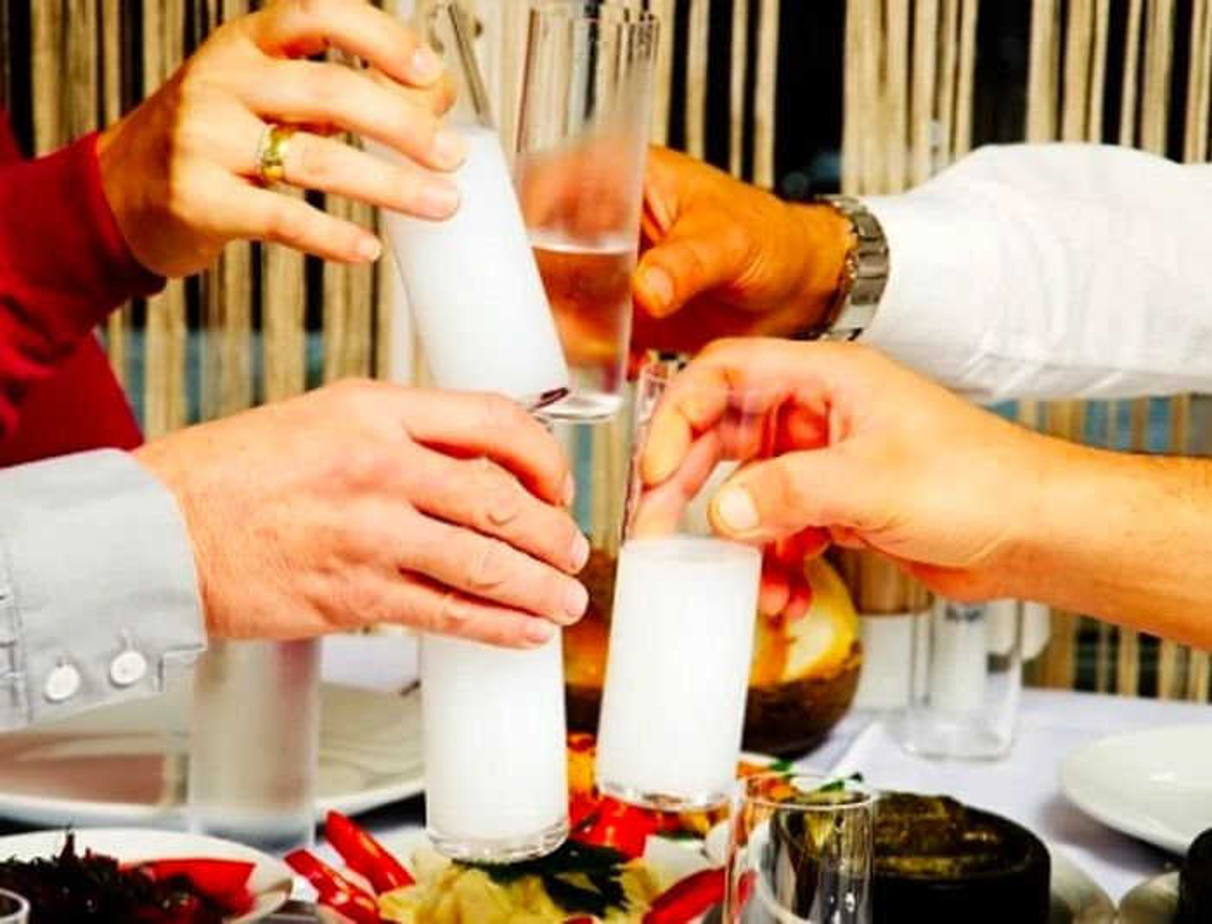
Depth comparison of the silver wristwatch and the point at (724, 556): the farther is the silver wristwatch.
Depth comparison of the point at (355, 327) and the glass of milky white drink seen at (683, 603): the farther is the point at (355, 327).
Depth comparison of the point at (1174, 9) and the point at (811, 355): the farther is the point at (1174, 9).
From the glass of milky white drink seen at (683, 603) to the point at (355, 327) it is 75 cm.
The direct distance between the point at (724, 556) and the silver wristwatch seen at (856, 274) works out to 40 cm.
